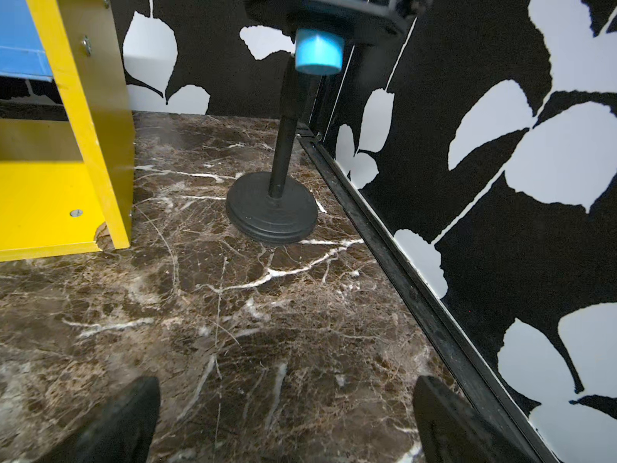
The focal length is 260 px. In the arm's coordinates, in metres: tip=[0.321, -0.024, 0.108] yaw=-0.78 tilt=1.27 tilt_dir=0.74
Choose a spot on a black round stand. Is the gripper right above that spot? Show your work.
Black round stand: pixel (272, 206)
Going straight down, the gripper lands at: (257, 445)
Offset right in the image ≈ 0.000 m
Offset up in the image ≈ 0.201 m
Image right, in the arm's axes = (cos(yaw), sin(yaw)) = (cos(-0.78), sin(-0.78)) = (0.711, -0.703)
Image up, in the arm's axes = (-sin(yaw), cos(yaw)) = (0.703, 0.711)
Move = offset right * image right + offset up * image up = 0.000 * (0.711, -0.703) + 0.201 * (0.703, 0.711) = (0.141, 0.143) m
New position = tip + move = (0.321, -0.024) + (0.141, 0.143) = (0.462, 0.119) m
Distance to move = sqrt(0.141^2 + 0.143^2) = 0.201 m
Lined up (within 0.02 m)? 0.201 >= 0.02, so no
